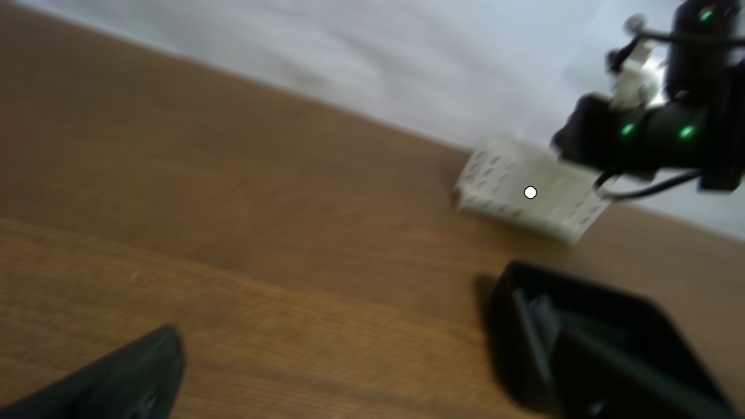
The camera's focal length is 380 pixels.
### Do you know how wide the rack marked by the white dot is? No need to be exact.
roughly 0.10 m

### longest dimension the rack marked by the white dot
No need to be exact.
roughly 0.18 m

